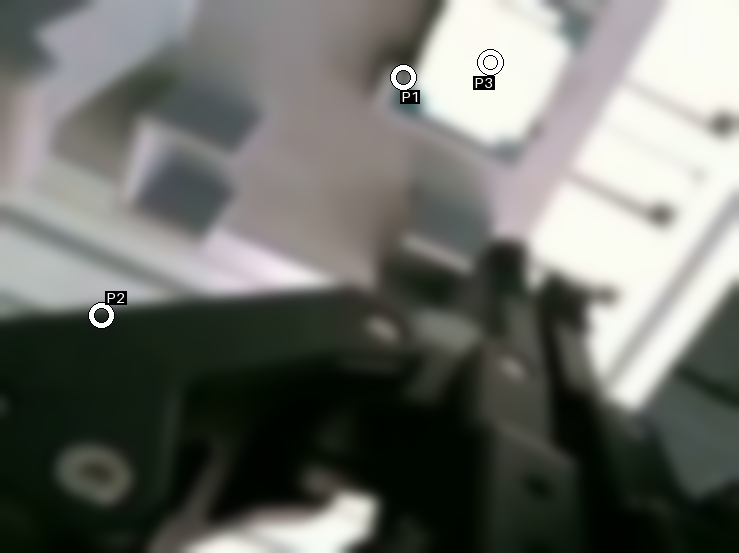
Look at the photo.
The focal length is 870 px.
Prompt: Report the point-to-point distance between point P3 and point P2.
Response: about 220 mm

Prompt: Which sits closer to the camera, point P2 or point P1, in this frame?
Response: point P2

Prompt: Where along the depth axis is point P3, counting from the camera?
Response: about 290 mm

